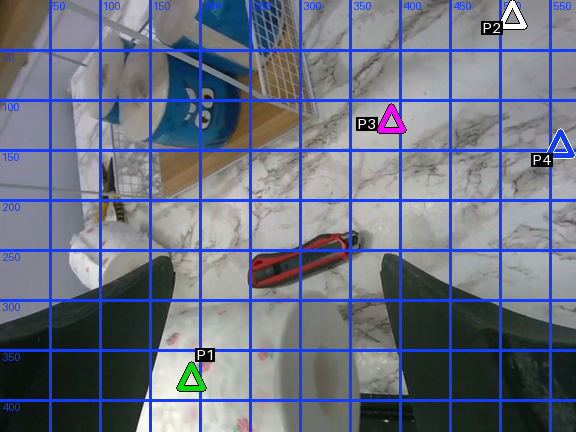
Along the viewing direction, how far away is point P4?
I'd estimate 0.247 meters.
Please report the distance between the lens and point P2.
Roughly 0.266 meters.
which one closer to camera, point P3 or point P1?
The closer one is point P1.
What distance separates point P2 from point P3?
Just about 0.115 meters.
